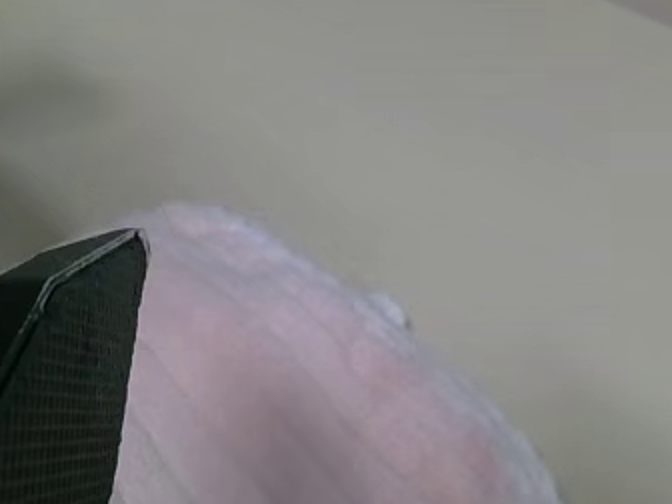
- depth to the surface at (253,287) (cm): 19.5
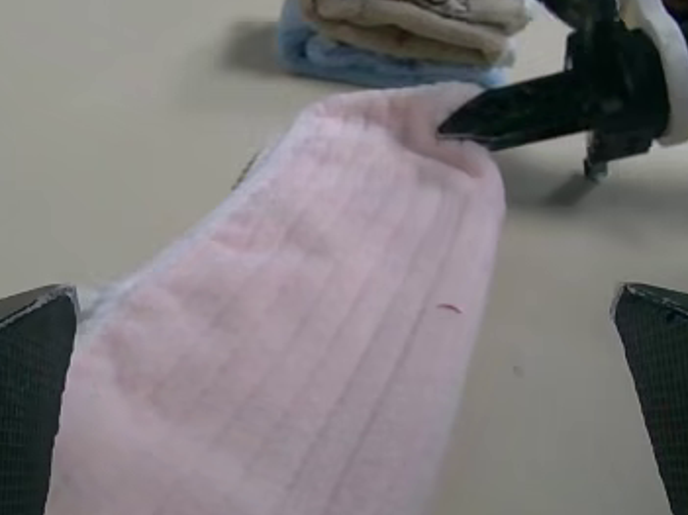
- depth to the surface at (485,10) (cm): 49.5
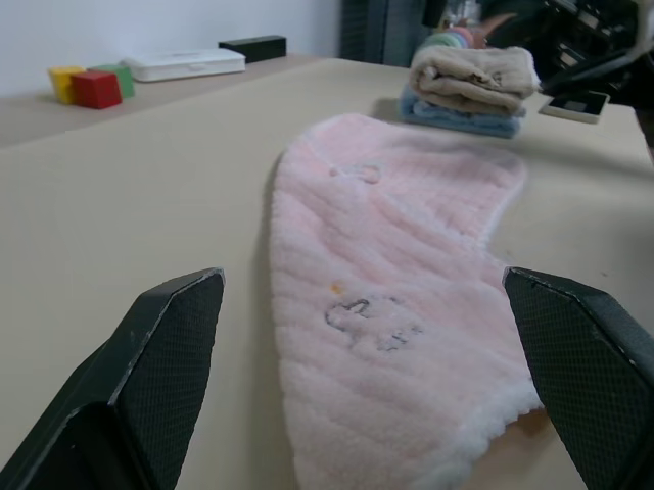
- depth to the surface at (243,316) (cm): 20.6
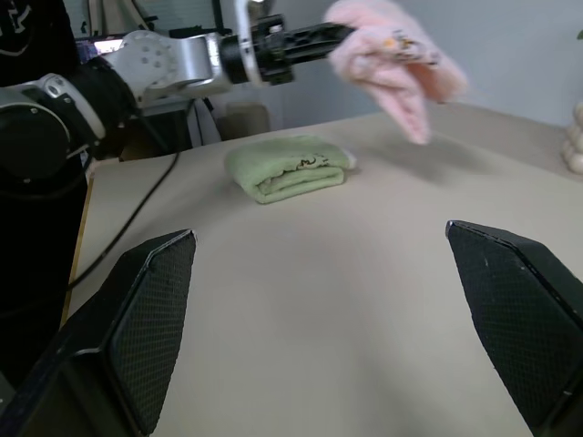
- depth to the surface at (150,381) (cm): 6.7
